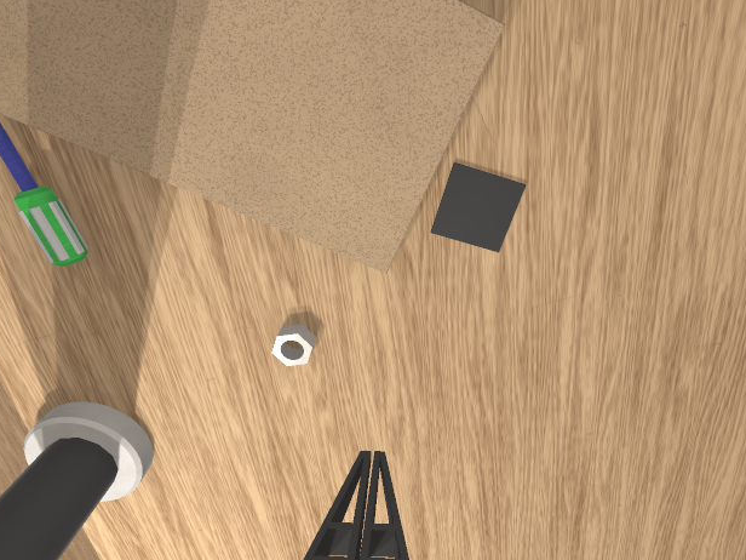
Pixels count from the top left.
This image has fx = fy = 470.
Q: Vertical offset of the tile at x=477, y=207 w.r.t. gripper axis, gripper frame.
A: Up 2 cm.
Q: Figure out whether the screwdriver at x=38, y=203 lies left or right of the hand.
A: Left.
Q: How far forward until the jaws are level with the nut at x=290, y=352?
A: 19 cm.
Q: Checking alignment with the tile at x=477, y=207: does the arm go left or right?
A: Right.
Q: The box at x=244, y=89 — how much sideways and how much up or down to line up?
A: Left 8 cm and up 9 cm.
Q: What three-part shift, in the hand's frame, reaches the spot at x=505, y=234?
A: Right 7 cm, up 0 cm and forward 19 cm.
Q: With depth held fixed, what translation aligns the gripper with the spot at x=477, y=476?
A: Right 6 cm and down 22 cm.
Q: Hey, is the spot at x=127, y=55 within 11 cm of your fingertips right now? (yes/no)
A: No.
